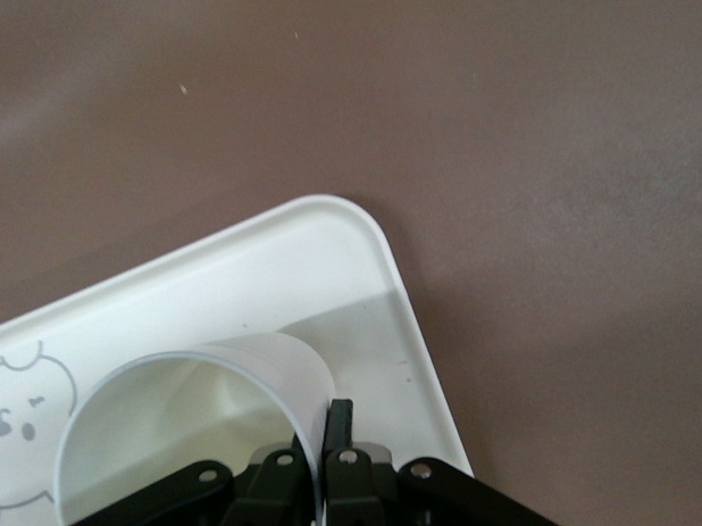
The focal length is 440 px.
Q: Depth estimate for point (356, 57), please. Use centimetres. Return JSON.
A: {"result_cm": 20.9}
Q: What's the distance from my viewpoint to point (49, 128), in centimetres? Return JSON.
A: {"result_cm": 24.5}
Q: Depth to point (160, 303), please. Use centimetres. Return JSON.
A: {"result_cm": 22.6}
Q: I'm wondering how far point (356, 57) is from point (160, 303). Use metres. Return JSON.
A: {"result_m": 0.157}
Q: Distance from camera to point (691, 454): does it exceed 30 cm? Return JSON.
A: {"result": false}
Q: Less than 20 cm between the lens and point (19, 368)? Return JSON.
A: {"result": false}
